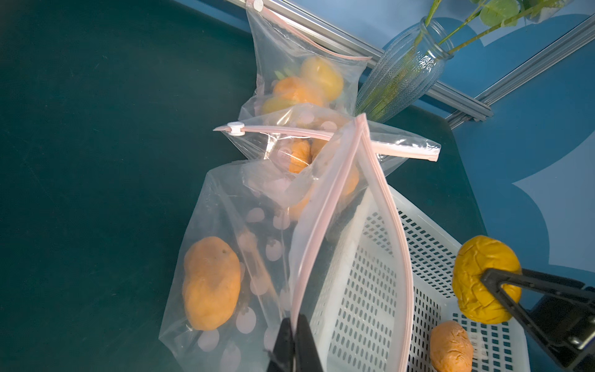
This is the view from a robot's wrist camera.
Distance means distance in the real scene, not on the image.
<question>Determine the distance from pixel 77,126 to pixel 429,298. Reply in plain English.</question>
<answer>613 mm or so.</answer>
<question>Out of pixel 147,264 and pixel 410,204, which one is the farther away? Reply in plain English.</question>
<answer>Pixel 410,204, it's more distant.</answer>
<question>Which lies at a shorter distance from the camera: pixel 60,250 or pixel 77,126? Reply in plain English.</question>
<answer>Pixel 60,250 is closer to the camera.</answer>
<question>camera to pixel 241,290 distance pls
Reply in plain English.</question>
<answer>Pixel 241,290 sits about 250 mm away.</answer>
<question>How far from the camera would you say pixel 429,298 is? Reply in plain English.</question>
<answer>412 mm from the camera.</answer>
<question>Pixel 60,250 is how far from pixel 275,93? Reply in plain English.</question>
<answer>I'd say 314 mm.</answer>
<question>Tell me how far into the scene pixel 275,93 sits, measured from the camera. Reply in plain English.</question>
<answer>It's roughly 330 mm from the lens.</answer>
